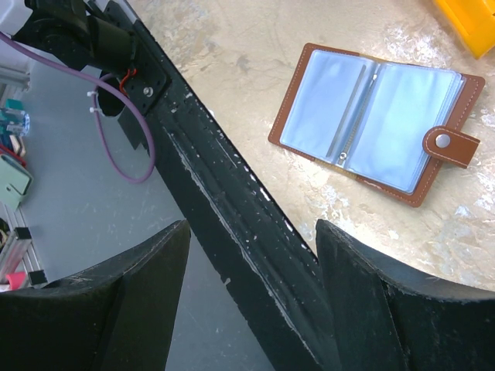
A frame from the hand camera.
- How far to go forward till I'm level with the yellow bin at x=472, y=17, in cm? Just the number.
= 13.0
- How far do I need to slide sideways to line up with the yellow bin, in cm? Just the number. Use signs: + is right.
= +14.3
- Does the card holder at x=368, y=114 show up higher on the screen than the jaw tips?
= yes
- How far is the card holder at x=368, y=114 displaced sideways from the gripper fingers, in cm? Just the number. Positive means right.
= +9.9
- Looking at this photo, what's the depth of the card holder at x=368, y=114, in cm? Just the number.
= 25.7
